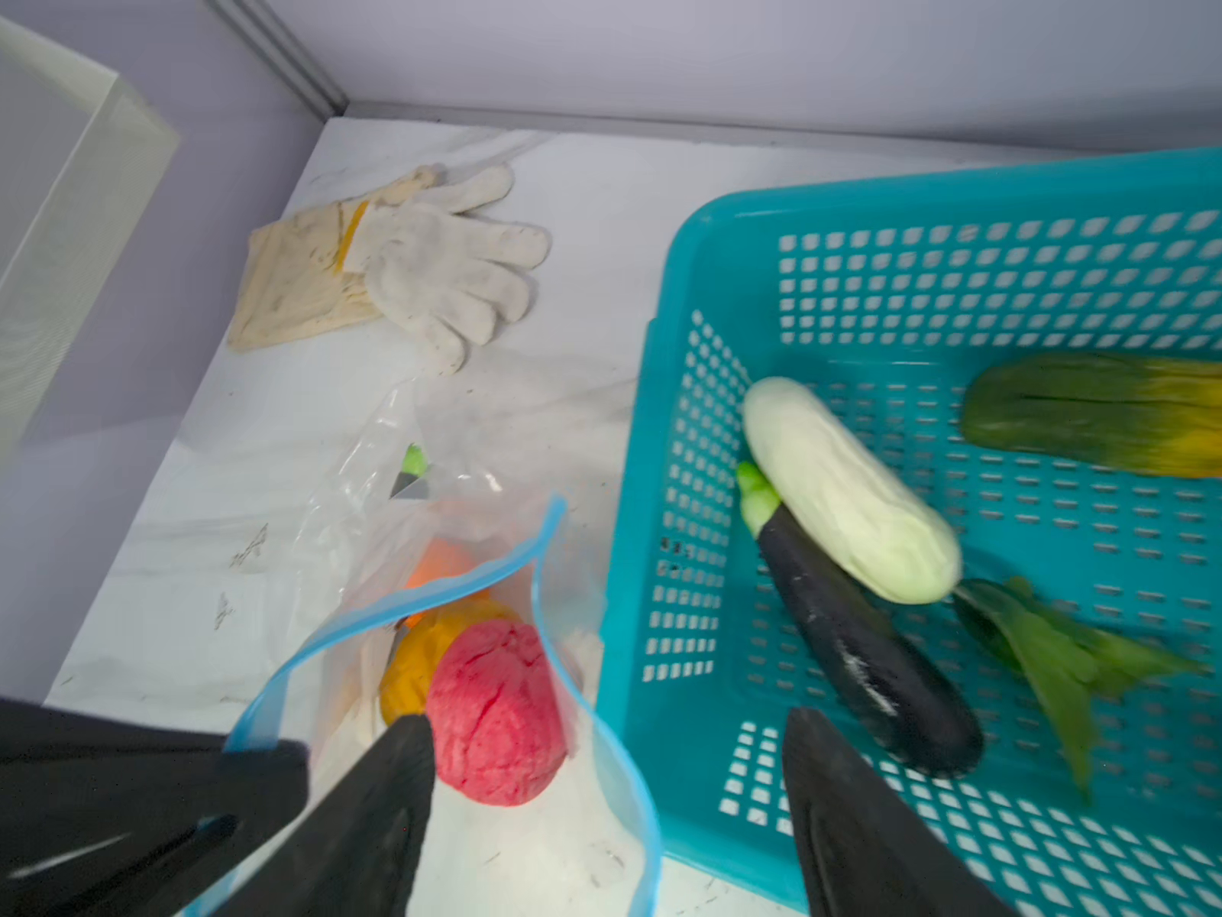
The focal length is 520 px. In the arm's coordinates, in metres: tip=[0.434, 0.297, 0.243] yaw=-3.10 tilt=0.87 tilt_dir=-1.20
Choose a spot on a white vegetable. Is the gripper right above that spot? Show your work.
White vegetable: pixel (850, 487)
Where the gripper would land: (738, 671)
Offset right in the picture ≈ 0.065 m
Offset up in the picture ≈ 0.078 m
Picture right, in the arm's axes = (cos(yaw), sin(yaw)) = (cos(-3.10), sin(-3.10)) = (-0.999, -0.042)
Picture up, in the arm's axes = (-sin(yaw), cos(yaw)) = (0.042, -0.999)
Move = offset right × picture right + offset up × picture up = 0.065 × (-0.999, -0.042) + 0.078 × (0.042, -0.999) = (-0.062, -0.081) m
New position = tip + move = (0.434, 0.297) + (-0.062, -0.081) = (0.372, 0.216) m
Length of the move = √((-0.062)² + (-0.081)²) = 0.102 m
Lined up (within 0.02 m)? 0.102 ≥ 0.02, so no
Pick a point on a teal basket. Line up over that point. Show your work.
Teal basket: pixel (688, 444)
Where the gripper would land: (738, 671)
Offset right in the picture ≈ -0.006 m
Offset up in the picture ≈ 0.100 m
Picture right, in the arm's axes = (cos(yaw), sin(yaw)) = (cos(-3.10), sin(-3.10)) = (-0.999, -0.042)
Picture up, in the arm's axes = (-sin(yaw), cos(yaw)) = (0.042, -0.999)
Move = offset right × picture right + offset up × picture up = -0.006 × (-0.999, -0.042) + 0.100 × (0.042, -0.999) = (0.010, -0.100) m
New position = tip + move = (0.434, 0.297) + (0.010, -0.100) = (0.444, 0.197) m
Length of the move = √(0.010² + (-0.100)²) = 0.100 m
Lined up already (within 0.02 m)? 0.100 ≥ 0.02, so no
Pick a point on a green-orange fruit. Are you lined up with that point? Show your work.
Green-orange fruit: pixel (1155, 413)
Where the gripper would land: (738, 671)
Offset right in the picture ≈ 0.186 m
Offset up in the picture ≈ 0.097 m
Picture right, in the arm's axes = (cos(yaw), sin(yaw)) = (cos(-3.10), sin(-3.10)) = (-0.999, -0.042)
Picture up, in the arm's axes = (-sin(yaw), cos(yaw)) = (0.042, -0.999)
Move = offset right × picture right + offset up × picture up = 0.186 × (-0.999, -0.042) + 0.097 × (0.042, -0.999) = (-0.182, -0.105) m
New position = tip + move = (0.434, 0.297) + (-0.182, -0.105) = (0.252, 0.192) m
Length of the move = √((-0.182)² + (-0.105)²) = 0.210 m
Lined up (within 0.02 m)? 0.210 ≥ 0.02, so no
